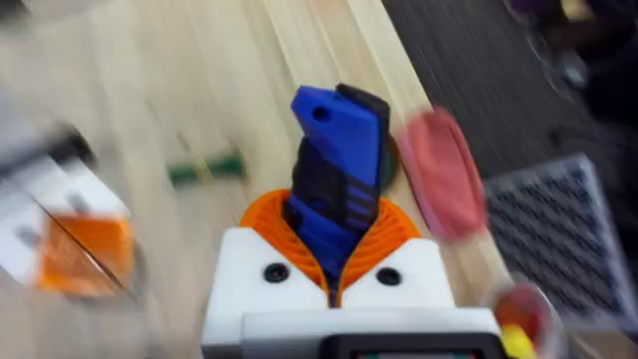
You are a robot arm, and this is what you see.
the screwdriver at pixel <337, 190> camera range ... 0.16 metres
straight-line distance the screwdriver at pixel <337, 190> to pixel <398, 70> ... 0.62 metres
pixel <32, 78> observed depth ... 0.46 metres
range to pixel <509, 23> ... 2.69 metres
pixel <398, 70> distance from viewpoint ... 0.72 metres
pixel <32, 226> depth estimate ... 0.26 metres
